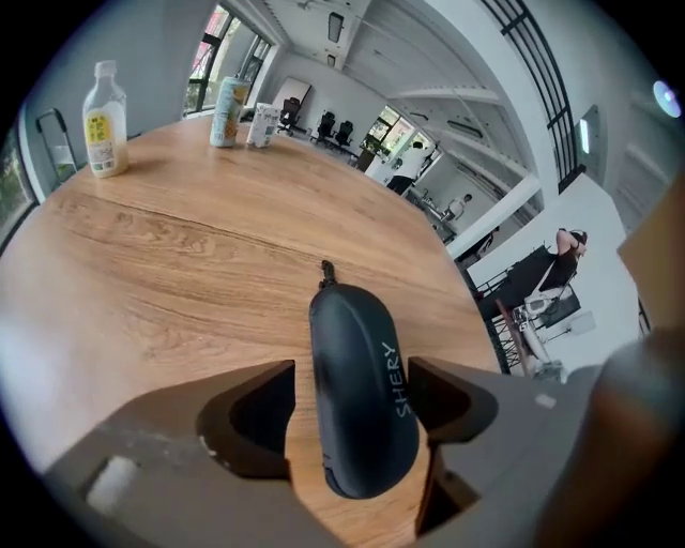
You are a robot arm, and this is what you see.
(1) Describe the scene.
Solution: A gripper reaches around a black zippered case on a wooden table. A bottle with a yellow label, a tall can and a small white item stand toward the far edge of the table. Behind it is a bright, white-walled room with office chairs, windows and a few people.
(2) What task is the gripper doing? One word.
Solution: Grasping
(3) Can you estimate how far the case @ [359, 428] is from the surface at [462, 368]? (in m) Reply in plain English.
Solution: The distance from the surface at [462, 368] to the case @ [359, 428] is 0.072 meters.
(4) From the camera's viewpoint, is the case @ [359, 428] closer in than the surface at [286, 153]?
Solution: yes
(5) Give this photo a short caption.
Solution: Gripper around a black case on a table
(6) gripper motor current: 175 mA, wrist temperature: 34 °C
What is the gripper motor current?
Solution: The gripper motor current is 175 mA.
